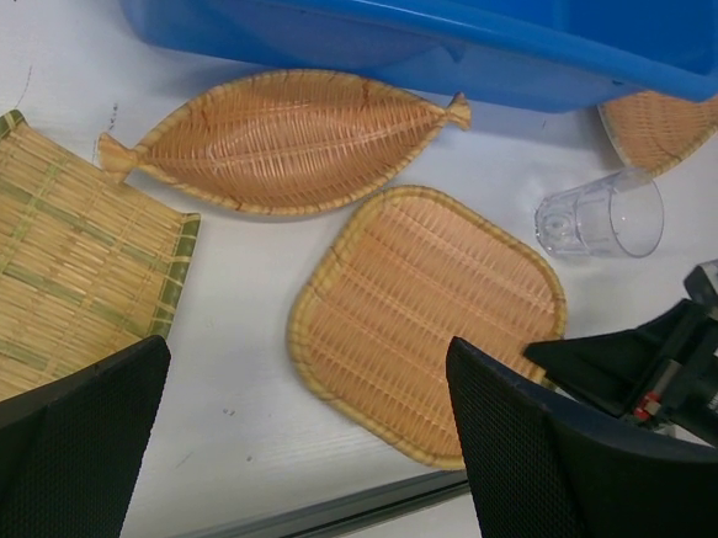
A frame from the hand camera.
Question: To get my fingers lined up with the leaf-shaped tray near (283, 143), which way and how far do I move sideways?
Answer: 2.7 centimetres to the left, more or less.

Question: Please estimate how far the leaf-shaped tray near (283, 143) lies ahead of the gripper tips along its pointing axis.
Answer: It's 24.5 centimetres.

